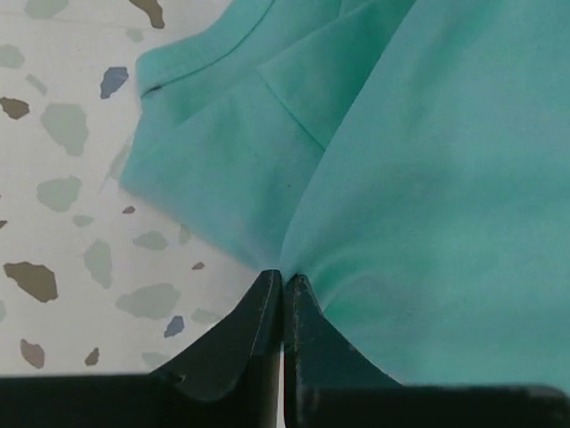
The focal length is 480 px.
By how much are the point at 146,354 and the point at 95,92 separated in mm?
115

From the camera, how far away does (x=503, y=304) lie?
202 mm

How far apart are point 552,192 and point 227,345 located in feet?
0.537

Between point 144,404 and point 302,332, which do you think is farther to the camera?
point 302,332

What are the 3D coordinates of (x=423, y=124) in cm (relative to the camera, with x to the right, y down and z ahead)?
(5.2, -3.3, 17.6)

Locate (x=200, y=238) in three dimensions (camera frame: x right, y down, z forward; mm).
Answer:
(-36, 10, 208)

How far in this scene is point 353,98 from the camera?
0.639 feet

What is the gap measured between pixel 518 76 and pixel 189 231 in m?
0.148

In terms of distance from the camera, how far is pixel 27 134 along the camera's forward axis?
205 mm

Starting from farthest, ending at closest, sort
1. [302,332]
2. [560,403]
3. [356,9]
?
[356,9] > [302,332] > [560,403]

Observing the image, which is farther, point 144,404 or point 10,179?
point 10,179

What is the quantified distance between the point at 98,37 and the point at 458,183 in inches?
6.35

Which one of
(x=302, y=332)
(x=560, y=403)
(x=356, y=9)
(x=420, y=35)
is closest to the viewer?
(x=560, y=403)

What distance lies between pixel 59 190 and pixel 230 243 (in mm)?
76

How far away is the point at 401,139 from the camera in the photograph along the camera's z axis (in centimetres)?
17.6

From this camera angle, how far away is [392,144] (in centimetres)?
17.6

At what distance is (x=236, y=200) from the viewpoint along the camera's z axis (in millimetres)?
202

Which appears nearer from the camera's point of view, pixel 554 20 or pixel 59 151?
pixel 554 20

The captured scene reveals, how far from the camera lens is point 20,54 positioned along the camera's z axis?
202mm

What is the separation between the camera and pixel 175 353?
0.694 ft

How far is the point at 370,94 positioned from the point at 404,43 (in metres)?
0.022

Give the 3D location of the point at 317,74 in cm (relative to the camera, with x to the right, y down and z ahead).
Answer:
(1.3, -5.8, 19.6)

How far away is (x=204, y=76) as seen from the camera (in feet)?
0.662
